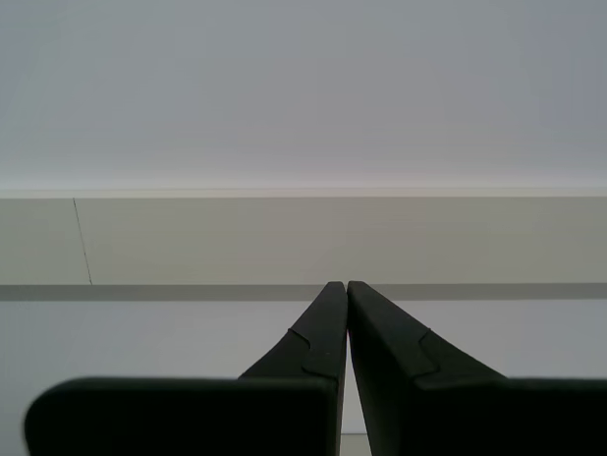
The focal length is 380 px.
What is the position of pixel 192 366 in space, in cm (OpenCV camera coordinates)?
(-16.1, 19.9, 54.8)

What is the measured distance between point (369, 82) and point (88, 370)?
545mm

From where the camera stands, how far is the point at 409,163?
0.448 metres

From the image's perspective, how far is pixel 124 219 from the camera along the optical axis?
449mm

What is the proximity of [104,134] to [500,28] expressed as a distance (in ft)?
1.478

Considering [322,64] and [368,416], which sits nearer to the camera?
[368,416]

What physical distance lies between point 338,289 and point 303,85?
0.360 metres

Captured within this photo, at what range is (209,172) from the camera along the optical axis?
45.3 centimetres

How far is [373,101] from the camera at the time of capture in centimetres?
42.0

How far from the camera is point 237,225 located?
451 millimetres

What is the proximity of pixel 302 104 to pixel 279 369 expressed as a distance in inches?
15.55

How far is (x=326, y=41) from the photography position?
0.402 m

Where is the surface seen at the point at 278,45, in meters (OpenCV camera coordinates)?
(-0.026, -0.191, 0.403)

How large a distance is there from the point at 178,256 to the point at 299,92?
0.239 metres

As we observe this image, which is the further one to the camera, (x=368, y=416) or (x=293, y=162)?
(x=293, y=162)

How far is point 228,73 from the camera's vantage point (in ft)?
1.356

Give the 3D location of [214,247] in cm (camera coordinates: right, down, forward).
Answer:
(-10.6, 2.3, 46.0)

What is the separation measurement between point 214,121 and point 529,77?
0.351 meters

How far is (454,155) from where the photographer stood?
0.445m

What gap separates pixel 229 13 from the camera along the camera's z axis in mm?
405
